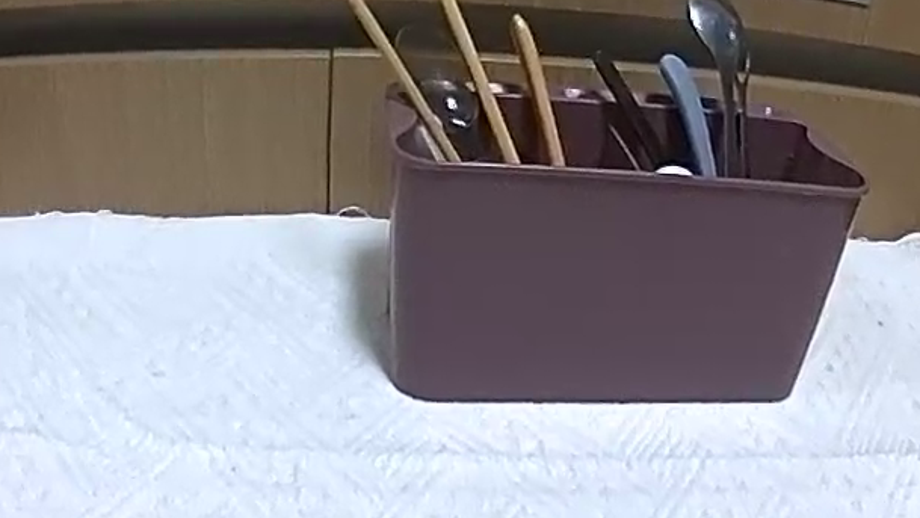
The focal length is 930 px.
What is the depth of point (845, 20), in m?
0.472
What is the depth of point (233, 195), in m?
0.482
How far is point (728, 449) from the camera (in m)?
0.365
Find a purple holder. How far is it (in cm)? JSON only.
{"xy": [589, 283], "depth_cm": 34.9}
